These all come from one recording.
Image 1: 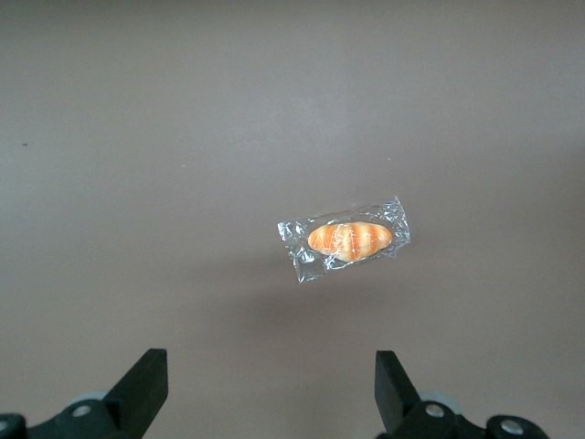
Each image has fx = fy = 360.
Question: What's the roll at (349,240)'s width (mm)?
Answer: Maybe 64 millimetres.

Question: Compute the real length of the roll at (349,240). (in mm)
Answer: I make the roll at (349,240) about 132 millimetres.

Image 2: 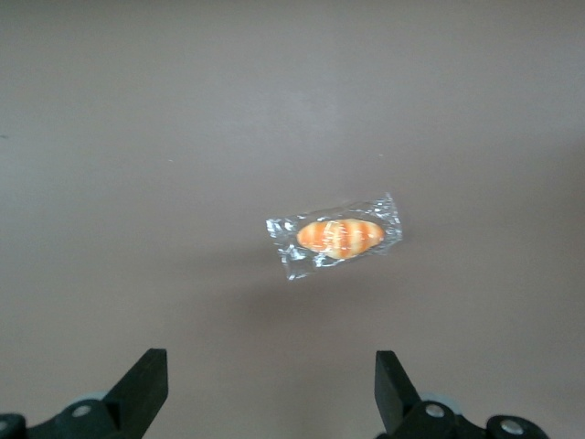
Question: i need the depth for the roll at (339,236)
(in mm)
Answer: It's 550 millimetres away.

